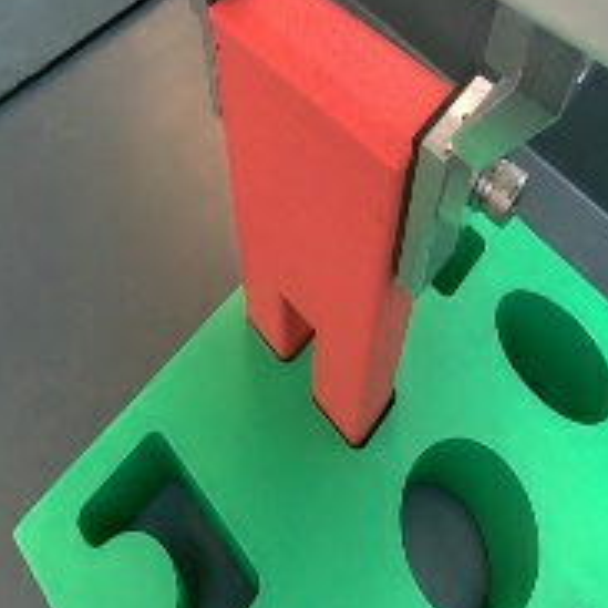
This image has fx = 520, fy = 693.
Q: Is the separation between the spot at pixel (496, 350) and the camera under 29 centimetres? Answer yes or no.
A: Yes
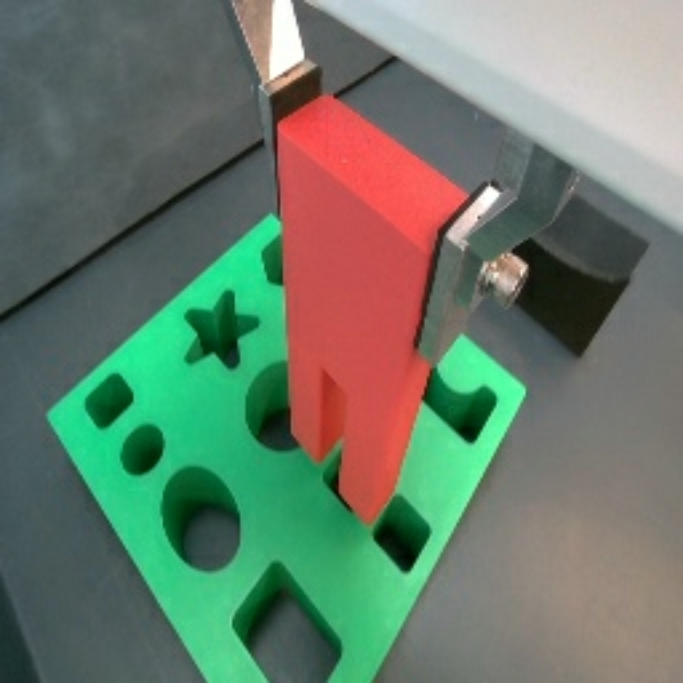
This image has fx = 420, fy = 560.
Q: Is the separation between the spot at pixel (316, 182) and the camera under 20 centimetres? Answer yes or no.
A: Yes
